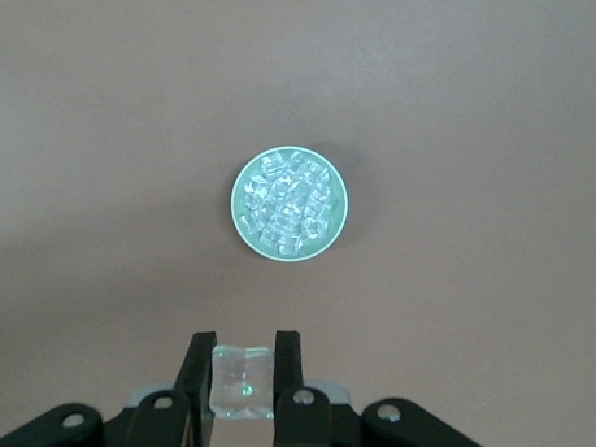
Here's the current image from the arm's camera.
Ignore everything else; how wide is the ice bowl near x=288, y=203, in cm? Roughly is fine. About 14 cm.
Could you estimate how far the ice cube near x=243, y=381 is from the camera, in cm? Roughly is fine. About 14 cm.
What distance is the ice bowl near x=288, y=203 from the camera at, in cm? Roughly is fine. About 59 cm.
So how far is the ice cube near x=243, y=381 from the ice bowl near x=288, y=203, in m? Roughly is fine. About 0.45 m.
